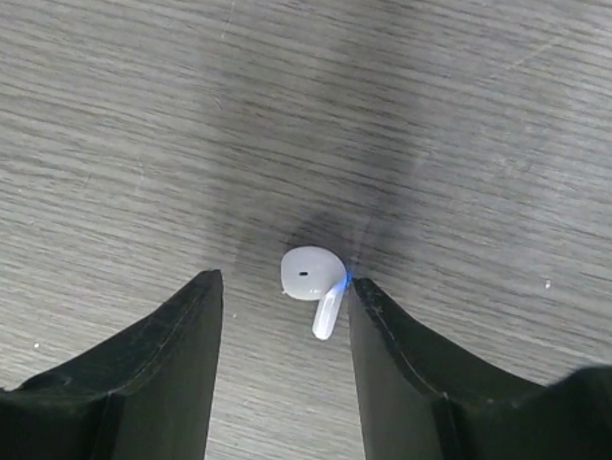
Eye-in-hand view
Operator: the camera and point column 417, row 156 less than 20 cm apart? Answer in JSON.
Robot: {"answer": true}
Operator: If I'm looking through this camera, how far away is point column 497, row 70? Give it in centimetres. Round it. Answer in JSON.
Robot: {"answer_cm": 13}
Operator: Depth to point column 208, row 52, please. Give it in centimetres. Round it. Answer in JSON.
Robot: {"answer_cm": 13}
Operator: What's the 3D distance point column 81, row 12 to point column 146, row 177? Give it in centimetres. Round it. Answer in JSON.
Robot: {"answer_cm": 5}
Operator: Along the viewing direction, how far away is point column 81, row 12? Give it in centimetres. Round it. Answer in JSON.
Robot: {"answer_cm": 13}
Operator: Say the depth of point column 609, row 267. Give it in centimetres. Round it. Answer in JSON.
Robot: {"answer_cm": 14}
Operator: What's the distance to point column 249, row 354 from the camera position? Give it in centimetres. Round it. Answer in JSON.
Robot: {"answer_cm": 17}
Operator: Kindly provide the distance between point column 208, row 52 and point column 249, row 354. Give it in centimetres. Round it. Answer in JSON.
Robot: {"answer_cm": 9}
